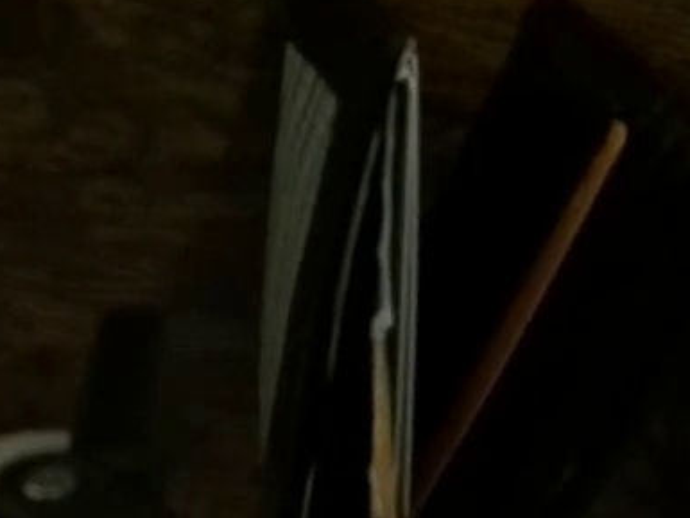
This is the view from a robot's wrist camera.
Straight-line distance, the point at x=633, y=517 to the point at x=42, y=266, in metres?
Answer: Approximately 0.146 m.
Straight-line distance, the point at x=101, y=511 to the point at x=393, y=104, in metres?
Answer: Approximately 0.094 m.
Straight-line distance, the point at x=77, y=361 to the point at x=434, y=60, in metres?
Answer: Approximately 0.109 m.
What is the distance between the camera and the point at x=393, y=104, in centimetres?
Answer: Approximately 18.8 cm.
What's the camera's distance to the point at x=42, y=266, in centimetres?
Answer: Approximately 29.7 cm.
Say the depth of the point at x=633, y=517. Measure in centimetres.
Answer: Approximately 30.3 cm.
